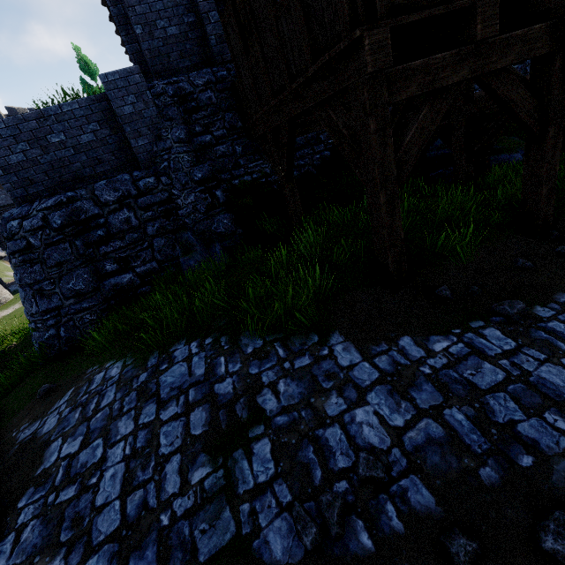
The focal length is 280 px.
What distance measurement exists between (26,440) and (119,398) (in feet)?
5.72

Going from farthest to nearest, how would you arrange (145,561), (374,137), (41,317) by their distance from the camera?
(41,317) > (374,137) > (145,561)

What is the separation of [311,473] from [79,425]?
10.5ft

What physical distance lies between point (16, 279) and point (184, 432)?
716 centimetres

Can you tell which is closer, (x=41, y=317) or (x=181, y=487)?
(x=181, y=487)

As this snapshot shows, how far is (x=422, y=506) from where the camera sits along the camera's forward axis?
204cm

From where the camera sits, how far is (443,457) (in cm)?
223

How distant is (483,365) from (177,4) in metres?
10.9

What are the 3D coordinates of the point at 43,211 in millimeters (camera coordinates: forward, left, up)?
(6965, 5887, 1752)

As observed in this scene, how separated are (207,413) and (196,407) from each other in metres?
0.19

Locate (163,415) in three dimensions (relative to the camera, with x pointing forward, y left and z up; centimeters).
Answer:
(328, 138, -154)

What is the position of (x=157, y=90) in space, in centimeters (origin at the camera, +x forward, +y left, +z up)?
(750, 332, 510)

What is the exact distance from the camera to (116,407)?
12.0 ft

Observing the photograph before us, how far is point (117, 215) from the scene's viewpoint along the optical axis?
751cm

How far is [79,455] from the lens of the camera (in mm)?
3260

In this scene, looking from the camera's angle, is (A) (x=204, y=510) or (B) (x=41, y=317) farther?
(B) (x=41, y=317)

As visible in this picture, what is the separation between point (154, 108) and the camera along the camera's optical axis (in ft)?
24.5

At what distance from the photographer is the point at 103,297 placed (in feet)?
25.3

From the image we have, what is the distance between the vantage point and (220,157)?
8422 mm

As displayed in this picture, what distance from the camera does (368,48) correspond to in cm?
290

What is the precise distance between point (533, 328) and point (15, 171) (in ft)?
35.9

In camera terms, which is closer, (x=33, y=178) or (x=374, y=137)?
(x=374, y=137)

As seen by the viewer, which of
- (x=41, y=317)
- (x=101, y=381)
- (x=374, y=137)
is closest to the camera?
(x=374, y=137)
